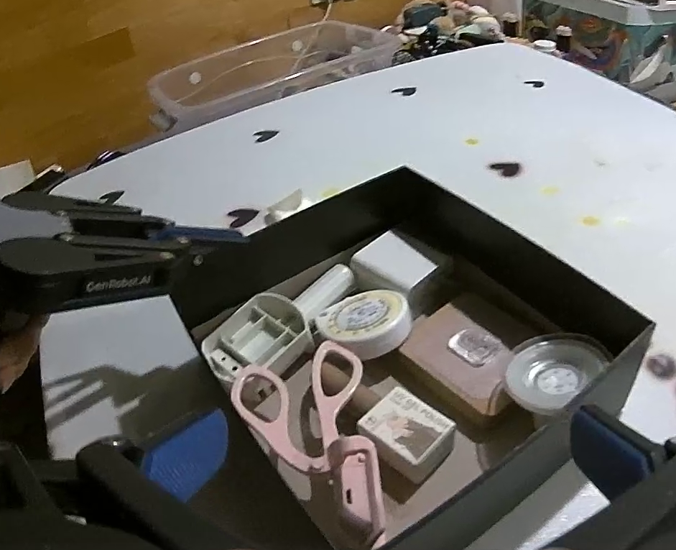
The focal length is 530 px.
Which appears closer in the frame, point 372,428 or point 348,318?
point 372,428

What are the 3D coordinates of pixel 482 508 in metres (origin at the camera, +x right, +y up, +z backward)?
(0.057, -0.096, -0.199)

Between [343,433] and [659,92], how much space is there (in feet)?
3.941

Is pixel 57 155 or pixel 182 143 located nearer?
pixel 182 143

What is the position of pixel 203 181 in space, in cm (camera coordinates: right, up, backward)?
(-13.6, 9.3, -52.3)

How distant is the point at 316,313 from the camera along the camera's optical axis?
1.090ft

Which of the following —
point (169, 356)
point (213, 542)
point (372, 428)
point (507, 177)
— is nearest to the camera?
point (213, 542)

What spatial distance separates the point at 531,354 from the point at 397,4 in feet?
4.102

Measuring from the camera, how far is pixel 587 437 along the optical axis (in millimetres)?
106

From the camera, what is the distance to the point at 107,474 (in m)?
0.076

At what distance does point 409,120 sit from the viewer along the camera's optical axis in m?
0.563

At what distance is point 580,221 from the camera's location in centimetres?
39.3

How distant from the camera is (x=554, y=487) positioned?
0.236 metres

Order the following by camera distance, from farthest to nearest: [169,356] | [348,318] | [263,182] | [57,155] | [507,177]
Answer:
[57,155]
[263,182]
[507,177]
[169,356]
[348,318]

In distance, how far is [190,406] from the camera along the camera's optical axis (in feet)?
1.026

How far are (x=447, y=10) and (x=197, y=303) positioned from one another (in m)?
1.151

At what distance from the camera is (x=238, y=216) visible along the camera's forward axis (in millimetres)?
464

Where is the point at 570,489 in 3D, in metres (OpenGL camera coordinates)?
(0.113, -0.107, -0.232)

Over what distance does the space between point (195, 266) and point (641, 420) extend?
0.262 m

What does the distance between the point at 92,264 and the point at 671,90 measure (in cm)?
133.8

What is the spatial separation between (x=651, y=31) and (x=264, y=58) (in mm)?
841

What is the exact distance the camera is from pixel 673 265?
0.339m

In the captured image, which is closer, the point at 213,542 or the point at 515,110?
the point at 213,542
